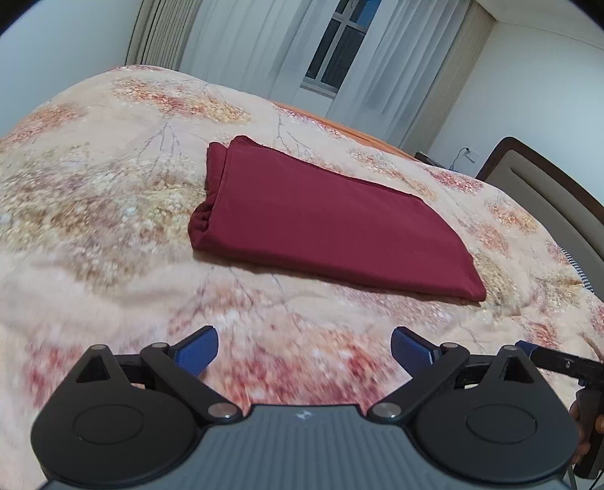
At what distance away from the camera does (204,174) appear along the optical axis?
323 millimetres

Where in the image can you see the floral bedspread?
(94, 226)

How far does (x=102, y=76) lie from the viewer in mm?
366

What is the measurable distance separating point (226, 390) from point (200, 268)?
10.4 cm

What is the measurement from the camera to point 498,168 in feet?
5.521

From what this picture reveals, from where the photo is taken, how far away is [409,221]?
16.96 inches

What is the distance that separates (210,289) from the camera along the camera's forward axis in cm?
20.5

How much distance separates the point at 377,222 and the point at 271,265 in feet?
0.631

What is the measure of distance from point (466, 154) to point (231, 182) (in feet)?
8.544

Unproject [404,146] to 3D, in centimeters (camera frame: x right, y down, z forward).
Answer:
(104.9, -122.0, 268.6)

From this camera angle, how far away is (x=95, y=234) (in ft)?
0.602

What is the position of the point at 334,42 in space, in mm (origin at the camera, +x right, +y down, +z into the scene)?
(330, -2538, 2512)

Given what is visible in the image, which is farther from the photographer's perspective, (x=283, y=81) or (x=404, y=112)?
(x=404, y=112)

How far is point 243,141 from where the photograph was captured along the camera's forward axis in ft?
1.320

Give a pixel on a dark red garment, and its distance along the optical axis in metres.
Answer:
(325,222), 0.330 metres

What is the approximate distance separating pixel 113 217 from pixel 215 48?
2.535 m

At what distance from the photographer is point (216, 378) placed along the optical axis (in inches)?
6.08

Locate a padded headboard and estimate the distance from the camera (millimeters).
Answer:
(540, 196), 1308 millimeters

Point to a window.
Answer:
(340, 49)

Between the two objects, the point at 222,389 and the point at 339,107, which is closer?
the point at 222,389

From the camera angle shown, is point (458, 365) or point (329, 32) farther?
point (329, 32)
